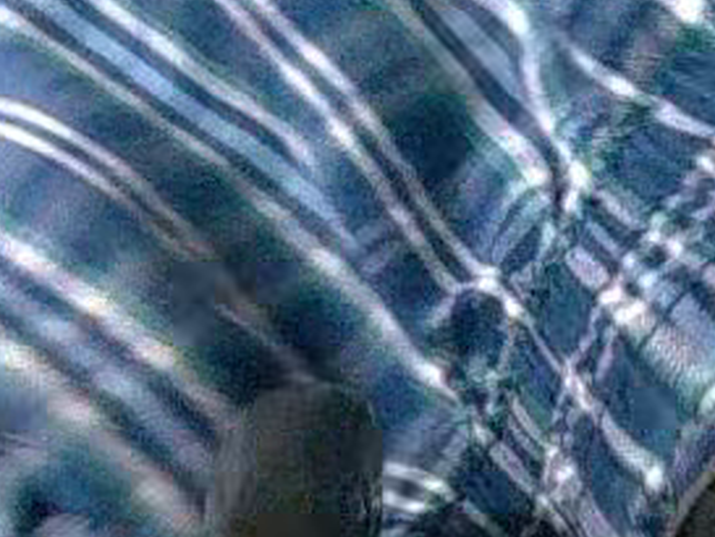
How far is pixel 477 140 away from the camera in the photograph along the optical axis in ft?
0.39

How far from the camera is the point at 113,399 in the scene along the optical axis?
0.11 m

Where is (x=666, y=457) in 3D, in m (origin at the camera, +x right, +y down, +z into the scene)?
(0.023, 0.014, 0.077)

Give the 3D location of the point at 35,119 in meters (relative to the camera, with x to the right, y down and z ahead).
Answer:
(-0.039, -0.018, 0.136)

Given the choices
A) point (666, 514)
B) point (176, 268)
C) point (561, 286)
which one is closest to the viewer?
point (666, 514)

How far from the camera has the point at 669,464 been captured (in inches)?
3.02

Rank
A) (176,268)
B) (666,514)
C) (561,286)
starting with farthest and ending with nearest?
1. (176,268)
2. (561,286)
3. (666,514)

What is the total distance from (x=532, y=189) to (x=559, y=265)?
1.4 cm

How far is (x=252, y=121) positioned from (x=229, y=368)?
0.105 ft

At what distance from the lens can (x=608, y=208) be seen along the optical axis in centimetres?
9.6

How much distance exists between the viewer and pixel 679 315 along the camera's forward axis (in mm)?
82

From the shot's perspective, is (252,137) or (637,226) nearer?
(637,226)

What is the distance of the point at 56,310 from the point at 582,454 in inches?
2.34

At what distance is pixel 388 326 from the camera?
118mm

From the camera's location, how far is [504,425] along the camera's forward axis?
0.329ft

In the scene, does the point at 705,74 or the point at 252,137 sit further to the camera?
the point at 252,137

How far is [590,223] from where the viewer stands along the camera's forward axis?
97 millimetres

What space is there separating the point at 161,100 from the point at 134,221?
20 millimetres

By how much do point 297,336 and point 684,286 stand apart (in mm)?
49

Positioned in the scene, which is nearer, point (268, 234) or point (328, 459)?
point (328, 459)

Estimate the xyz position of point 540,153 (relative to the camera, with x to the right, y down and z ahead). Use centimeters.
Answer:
(1.9, -1.2, 11.1)

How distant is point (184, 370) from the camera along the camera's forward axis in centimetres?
11.4

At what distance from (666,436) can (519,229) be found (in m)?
0.04
